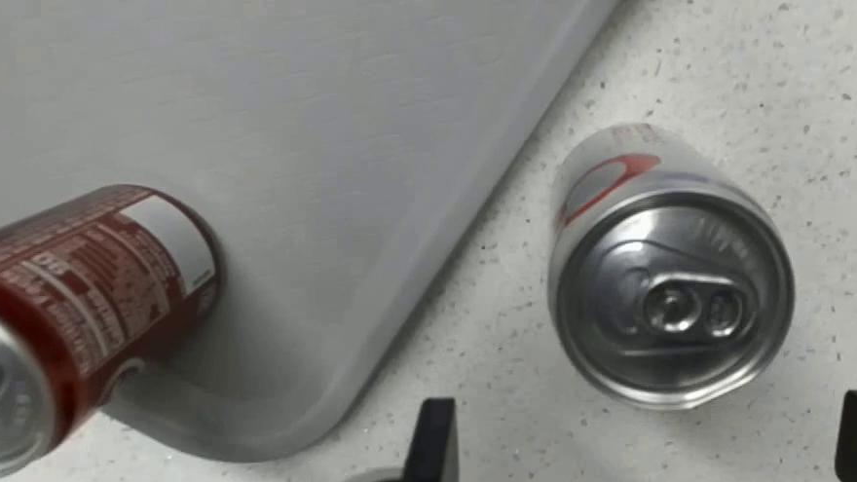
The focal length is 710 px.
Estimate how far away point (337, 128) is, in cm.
24.7
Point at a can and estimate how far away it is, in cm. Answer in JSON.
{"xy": [38, 310], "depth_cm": 17.6}
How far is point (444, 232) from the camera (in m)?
0.245
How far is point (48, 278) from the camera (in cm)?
18.5
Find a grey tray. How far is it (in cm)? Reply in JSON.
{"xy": [328, 118], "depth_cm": 24.5}
